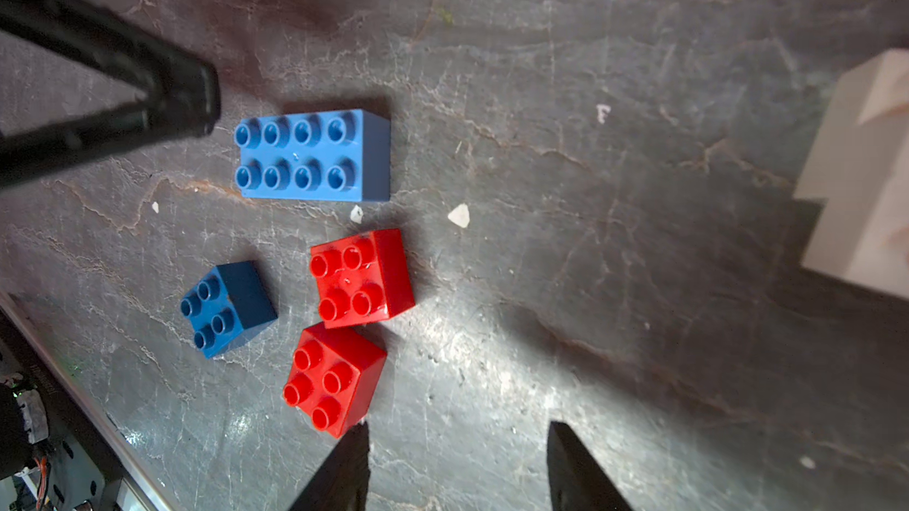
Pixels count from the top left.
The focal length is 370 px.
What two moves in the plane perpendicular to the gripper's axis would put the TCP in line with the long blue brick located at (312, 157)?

Left 2.2 inches, up 2.0 inches

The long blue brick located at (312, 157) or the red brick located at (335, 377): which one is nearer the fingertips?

The red brick

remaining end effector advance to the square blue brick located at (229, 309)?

3.0 inches

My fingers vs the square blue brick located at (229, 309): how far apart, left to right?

Left 4.1 inches

